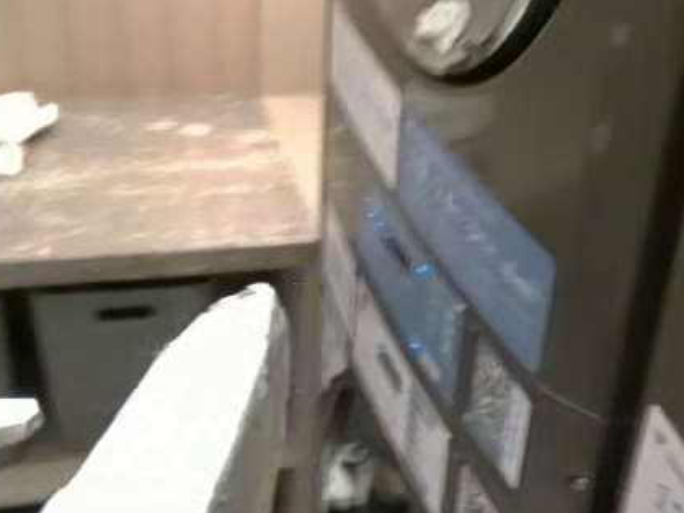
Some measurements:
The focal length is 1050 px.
**Is distance camera to the grey countertop seen at (115, 205) smaller than 9.6 ft? Answer yes or no.**
yes

**What distance separates the spot at pixel (426, 107) from the camera? Roughly is fine.**
~3 ft

**How far is the spot at pixel (317, 262) from where the picture was taken? Roughly is fine.**
~5 ft

**The spot at pixel (624, 61) from the spot at pixel (234, 170), distance? Roughly is fine.**
~3 ft

**Tell me: the spot at pixel (340, 236) or the spot at pixel (289, 35), which is nearer the camera?**
the spot at pixel (340, 236)

**Looking at this photo, would you say the spot at pixel (234, 170) is nearer to the camera than the spot at pixel (624, 61)? Answer yes or no.**
no

**Any idea how far the spot at pixel (426, 107) is from the spot at pixel (289, 35)? Roughly is fine.**
~3 ft

